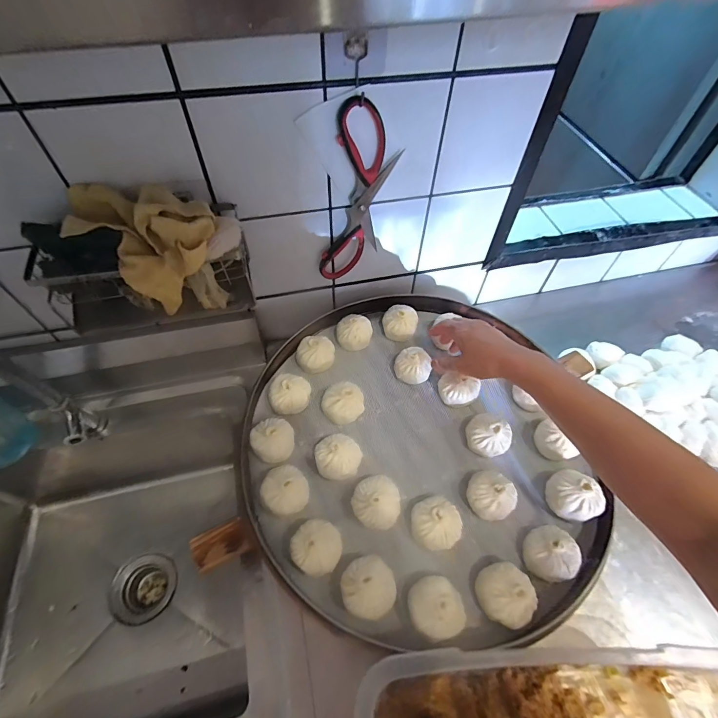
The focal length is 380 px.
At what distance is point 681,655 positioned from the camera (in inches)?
14.12

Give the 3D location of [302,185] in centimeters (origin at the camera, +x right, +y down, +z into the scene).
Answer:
(-7.6, -23.1, 50.3)

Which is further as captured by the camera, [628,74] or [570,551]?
[628,74]

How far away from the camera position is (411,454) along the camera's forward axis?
0.545 metres

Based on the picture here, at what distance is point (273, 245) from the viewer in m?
0.588

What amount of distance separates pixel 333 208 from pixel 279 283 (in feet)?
0.536

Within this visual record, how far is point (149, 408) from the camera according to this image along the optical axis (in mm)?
715

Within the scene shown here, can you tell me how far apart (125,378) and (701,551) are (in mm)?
806

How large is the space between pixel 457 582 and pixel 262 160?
22.45 inches

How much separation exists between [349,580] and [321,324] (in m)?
0.372

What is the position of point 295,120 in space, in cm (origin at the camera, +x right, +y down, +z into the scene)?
(-7.3, -27.6, 43.8)

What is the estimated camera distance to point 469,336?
18.86 inches

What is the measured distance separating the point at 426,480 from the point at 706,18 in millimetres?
1085

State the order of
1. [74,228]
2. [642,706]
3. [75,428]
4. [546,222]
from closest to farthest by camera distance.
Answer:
1. [74,228]
2. [642,706]
3. [75,428]
4. [546,222]

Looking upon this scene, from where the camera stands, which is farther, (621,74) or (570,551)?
(621,74)

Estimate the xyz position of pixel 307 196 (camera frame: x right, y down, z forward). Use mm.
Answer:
(-71, -221, 516)

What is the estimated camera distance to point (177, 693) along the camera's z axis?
24.77 inches

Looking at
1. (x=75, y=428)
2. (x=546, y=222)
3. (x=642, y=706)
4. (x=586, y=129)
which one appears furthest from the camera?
(x=586, y=129)

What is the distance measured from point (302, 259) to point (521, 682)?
2.034ft

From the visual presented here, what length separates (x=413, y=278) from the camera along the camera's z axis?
692mm

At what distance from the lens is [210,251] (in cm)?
42.3

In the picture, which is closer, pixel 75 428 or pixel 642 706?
pixel 642 706

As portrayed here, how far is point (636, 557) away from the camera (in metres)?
0.529
